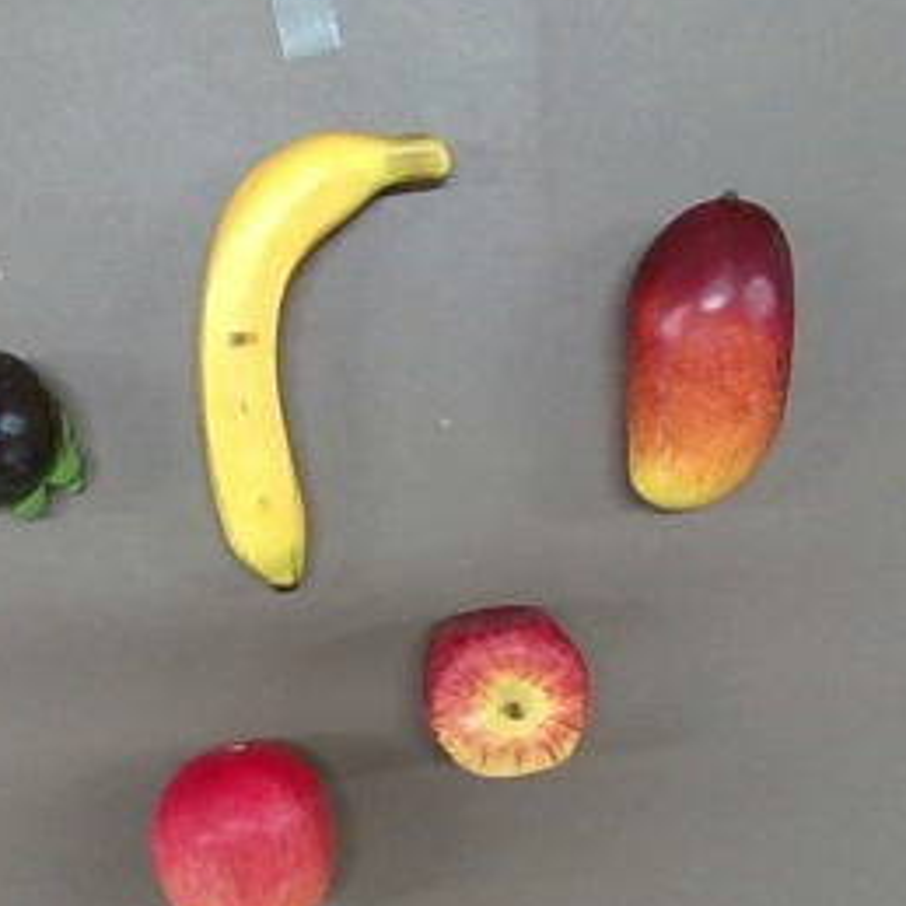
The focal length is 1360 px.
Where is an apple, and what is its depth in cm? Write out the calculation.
Pixel: (505, 690)
Endpoints: (507, 610), (507, 778)
Size in the image = 778 - 610 = 168 px
Real size: about 6.5 cm
Depth = focal length * real size / size in the image = 1360 * 6.5 / 168 = 52.6 cm
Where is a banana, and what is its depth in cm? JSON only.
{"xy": [260, 344], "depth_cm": 53.0}
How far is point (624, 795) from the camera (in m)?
0.594
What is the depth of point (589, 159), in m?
0.548
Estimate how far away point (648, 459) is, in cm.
52.9
